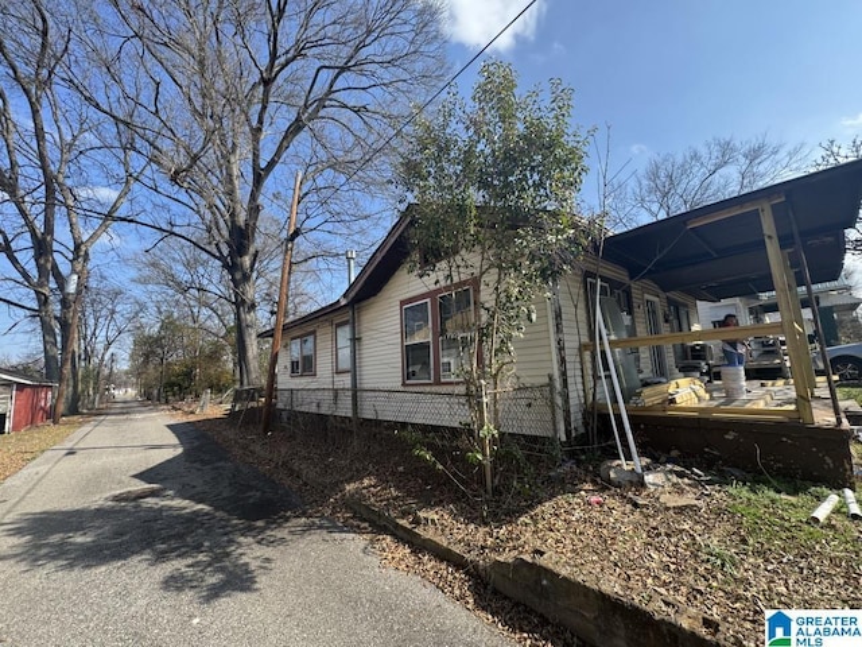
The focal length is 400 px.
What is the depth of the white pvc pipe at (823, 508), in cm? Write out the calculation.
Edges: (837, 494), (813, 522)
Physical span: about 30.9 cm
Apparent span = sqrt((837 - 813)^2 + (522 - 494)^2) = 37 px
Distance from the camera = focal length * physical span / apparent span = 400 * 30.9 / 37 = 334.1 cm
